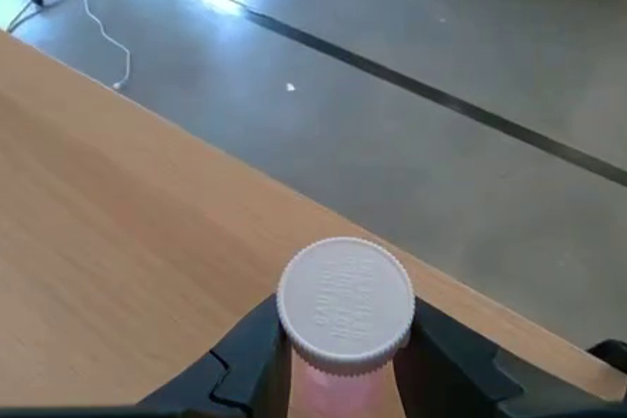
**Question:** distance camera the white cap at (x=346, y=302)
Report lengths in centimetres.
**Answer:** approximately 8.5 centimetres

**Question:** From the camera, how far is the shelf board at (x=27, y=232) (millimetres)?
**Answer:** approximately 177 millimetres

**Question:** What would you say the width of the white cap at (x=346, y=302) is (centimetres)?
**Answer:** approximately 2.5 centimetres

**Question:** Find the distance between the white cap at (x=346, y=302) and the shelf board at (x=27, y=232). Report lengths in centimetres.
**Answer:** approximately 14.8 centimetres

